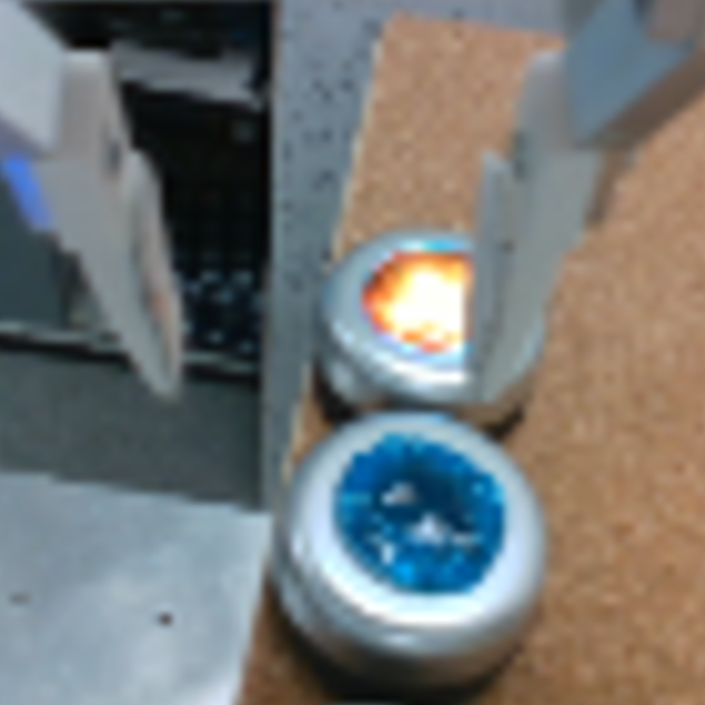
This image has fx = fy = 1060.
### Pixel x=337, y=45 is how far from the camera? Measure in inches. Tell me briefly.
In this image, the depth of pixel x=337, y=45 is roughly 39.8 inches.

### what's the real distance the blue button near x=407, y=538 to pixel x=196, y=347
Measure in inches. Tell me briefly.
From the blue button near x=407, y=538 to pixel x=196, y=347 it is 56.9 inches.

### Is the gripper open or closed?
Open

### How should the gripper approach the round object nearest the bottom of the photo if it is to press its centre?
Straight down, with fingers closed

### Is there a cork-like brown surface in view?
Yes

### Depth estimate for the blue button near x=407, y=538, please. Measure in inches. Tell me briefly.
The distance between the lens and the blue button near x=407, y=538 is 10.0 inches.

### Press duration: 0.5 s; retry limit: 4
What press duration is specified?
0.5 s

